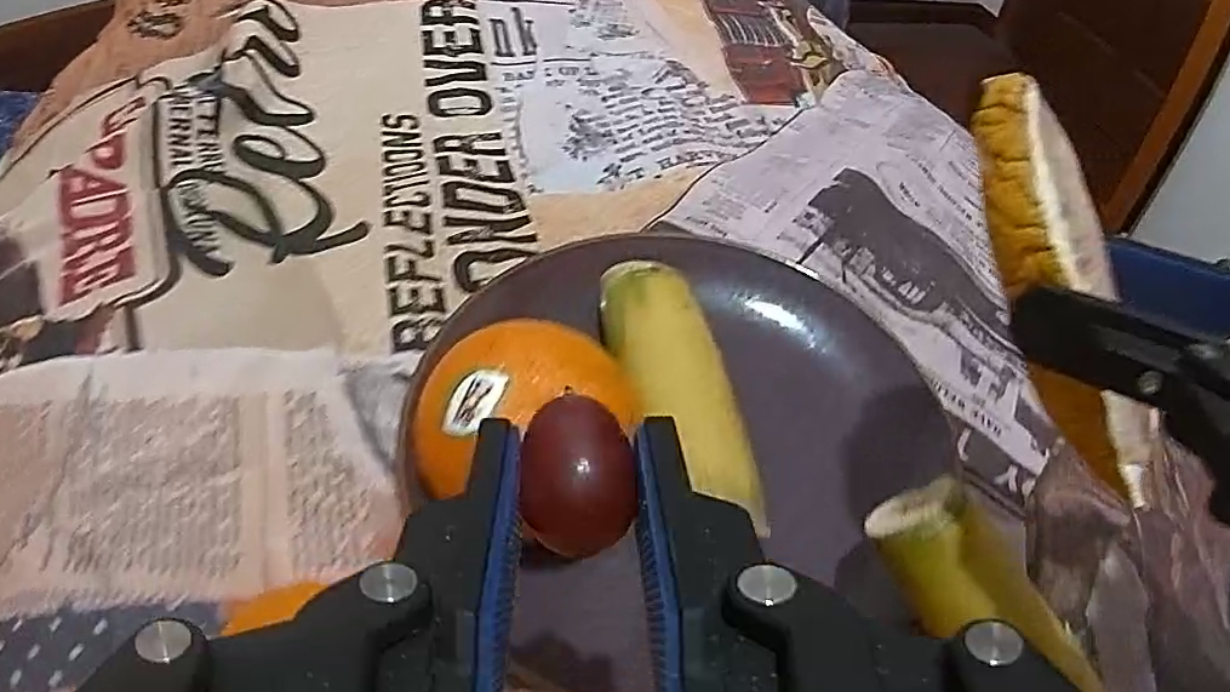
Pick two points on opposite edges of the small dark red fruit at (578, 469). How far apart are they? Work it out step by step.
Physical span ≈ 2.8 cm
Edge pixels: (578, 394), (578, 559)
Span in the image = 559 - 394 = 165 px
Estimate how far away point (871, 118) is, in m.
0.460
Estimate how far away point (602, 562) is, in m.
0.220
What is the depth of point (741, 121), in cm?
44.1
